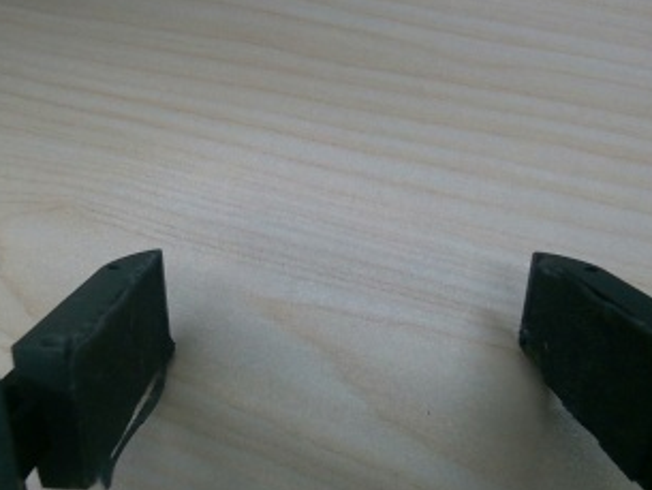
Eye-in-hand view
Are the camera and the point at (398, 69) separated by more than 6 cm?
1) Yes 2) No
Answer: 1) Yes
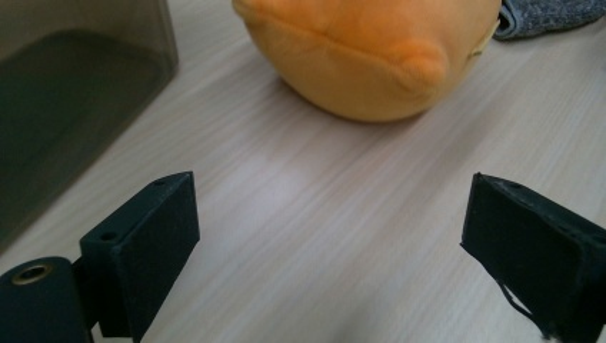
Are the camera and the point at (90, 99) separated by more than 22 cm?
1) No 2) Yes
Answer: 1) No
